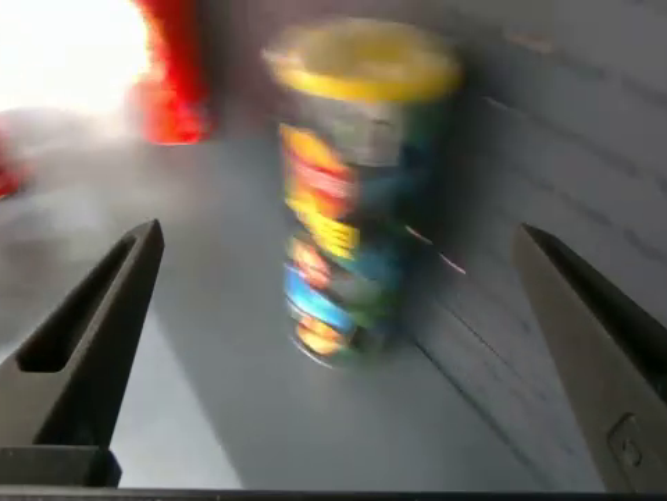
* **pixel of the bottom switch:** Not in view
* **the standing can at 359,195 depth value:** 228 mm
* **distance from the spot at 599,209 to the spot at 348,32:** 140 mm
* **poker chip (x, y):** Poker chip not visible
